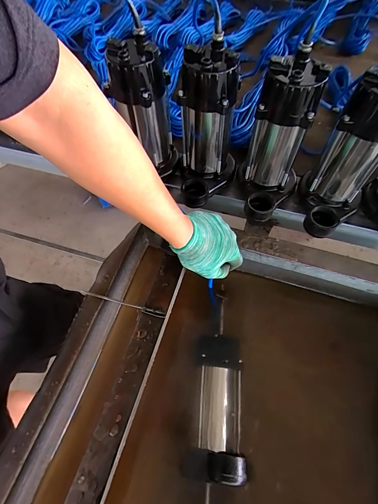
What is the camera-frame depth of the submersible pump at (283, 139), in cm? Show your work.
Edge pixels: (309, 43), (254, 223)
Physical size parallel to the image plane: about 33.1 cm
Size in the image = sqrt((309 - 254)^2 + (223 - 43)^2) = 188 px
Focal length: about 270 px
Distance = focal length * physical size / size in the image = 270 * 33.1 / 188 = 47.5 cm
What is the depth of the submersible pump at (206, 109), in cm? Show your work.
Edge pixels: (205, 44), (204, 204)
Physical size parallel to the image plane: about 29.1 cm
Size in the image = sqrt((205 - 204)^2 + (204 - 44)^2) = 160 px
Distance = focal length * physical size / size in the image = 270 * 29.1 / 160 = 49.1 cm
